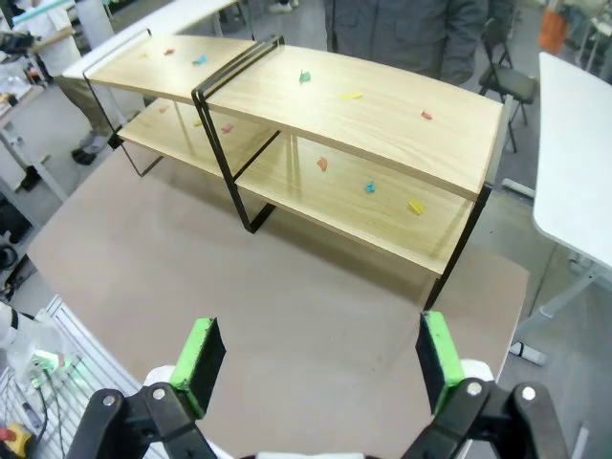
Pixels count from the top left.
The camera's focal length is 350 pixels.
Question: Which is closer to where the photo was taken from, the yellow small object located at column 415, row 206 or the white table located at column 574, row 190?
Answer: the yellow small object

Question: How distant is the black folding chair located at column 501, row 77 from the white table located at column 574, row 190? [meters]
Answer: 1.428 m

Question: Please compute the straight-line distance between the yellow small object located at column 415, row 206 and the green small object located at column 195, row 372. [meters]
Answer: 0.508 m

